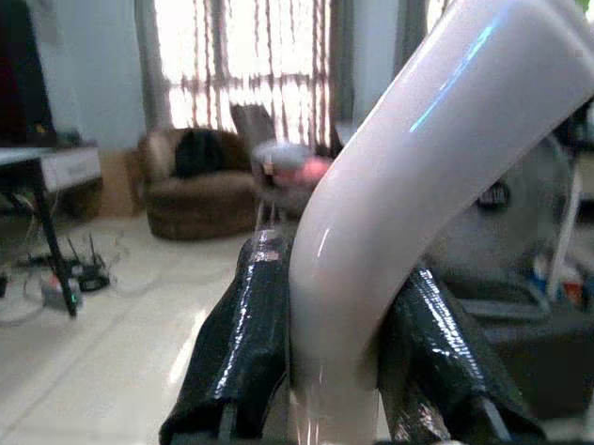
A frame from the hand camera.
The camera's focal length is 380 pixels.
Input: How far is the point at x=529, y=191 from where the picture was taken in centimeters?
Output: about 90.2cm
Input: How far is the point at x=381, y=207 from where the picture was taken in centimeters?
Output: about 6.2cm
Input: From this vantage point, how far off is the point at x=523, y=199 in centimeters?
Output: about 89.7cm
